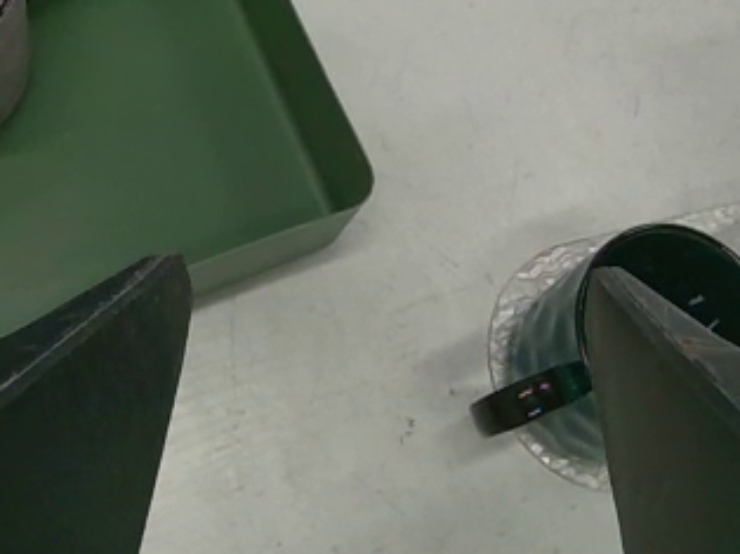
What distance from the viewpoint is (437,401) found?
1.351 feet

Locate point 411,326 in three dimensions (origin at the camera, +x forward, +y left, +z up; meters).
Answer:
(0.418, -0.019, -0.021)

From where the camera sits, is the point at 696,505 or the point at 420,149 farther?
the point at 420,149

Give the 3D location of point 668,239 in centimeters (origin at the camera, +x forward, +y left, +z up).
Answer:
(36.5, -11.9, 1.5)

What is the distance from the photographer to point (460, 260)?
43.3 cm

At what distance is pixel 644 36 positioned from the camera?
497 mm

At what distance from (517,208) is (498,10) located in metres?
0.111

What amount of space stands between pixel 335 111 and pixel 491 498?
6.98 inches

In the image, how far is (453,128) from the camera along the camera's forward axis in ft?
1.482

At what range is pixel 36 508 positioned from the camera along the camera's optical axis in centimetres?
9.9

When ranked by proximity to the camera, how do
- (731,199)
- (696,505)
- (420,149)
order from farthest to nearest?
(731,199) → (420,149) → (696,505)

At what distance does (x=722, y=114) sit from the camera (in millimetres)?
495

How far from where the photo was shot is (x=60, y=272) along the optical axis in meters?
0.385

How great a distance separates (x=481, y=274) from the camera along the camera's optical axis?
43.3 centimetres

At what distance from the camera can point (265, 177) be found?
41.7cm

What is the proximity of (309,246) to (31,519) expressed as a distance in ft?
0.986

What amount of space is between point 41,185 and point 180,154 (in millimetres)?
59

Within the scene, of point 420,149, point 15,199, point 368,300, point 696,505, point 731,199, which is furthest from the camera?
point 731,199

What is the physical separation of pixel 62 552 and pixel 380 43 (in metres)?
0.380

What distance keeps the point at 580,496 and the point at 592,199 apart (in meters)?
0.143

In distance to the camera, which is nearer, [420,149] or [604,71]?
[420,149]

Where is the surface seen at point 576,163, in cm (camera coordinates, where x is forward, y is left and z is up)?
(46.3, -10.5, 5.7)

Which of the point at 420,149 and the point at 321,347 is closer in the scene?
the point at 321,347
